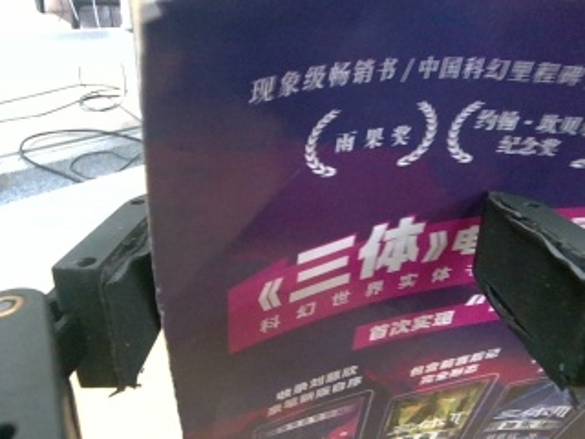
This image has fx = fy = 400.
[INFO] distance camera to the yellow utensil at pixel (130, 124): not found
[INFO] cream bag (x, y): not in view
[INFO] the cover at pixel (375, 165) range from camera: 9.8cm
